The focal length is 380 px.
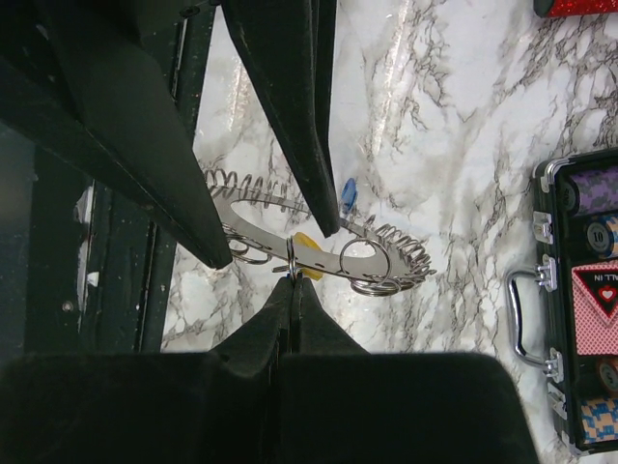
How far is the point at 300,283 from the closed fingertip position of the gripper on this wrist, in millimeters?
13

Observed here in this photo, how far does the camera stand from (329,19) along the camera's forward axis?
0.377ft

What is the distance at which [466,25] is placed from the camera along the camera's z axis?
34.2 centimetres

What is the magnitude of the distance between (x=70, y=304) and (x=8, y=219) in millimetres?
107

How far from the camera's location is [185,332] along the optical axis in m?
0.408

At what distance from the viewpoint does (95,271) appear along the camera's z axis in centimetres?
39.9

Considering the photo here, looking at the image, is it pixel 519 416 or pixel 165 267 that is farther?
pixel 165 267

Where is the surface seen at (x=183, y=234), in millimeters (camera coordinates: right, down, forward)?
(-36, 0, 108)

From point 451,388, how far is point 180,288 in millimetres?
399

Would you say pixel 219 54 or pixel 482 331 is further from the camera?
pixel 482 331

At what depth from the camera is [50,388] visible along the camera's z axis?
32 mm

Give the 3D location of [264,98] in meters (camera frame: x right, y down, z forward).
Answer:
(-0.010, -0.030, 0.082)

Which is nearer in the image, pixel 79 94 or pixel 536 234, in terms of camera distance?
pixel 79 94

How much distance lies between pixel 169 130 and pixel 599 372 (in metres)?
0.464

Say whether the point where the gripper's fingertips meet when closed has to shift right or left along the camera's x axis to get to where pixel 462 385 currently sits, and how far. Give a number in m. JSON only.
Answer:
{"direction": "right", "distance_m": 0.019}

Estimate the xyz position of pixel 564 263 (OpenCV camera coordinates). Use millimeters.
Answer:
(229, 27, 340)

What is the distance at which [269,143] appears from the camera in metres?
0.368

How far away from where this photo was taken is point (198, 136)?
36.9cm

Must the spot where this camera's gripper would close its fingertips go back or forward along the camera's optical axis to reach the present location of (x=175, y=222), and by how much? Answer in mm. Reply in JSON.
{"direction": "back", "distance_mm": 45}

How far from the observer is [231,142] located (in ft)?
1.210

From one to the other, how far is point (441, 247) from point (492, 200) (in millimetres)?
67

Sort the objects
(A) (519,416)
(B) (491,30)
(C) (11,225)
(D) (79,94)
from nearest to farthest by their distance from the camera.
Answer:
(A) (519,416), (D) (79,94), (B) (491,30), (C) (11,225)

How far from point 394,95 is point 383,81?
0.63 inches

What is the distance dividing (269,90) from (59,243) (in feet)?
1.326

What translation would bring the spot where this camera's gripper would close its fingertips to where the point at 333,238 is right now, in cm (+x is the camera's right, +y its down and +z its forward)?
(2.8, -1.5, 23.4)

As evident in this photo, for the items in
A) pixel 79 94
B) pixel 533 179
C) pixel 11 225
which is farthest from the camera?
pixel 11 225

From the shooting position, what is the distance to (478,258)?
0.382 metres
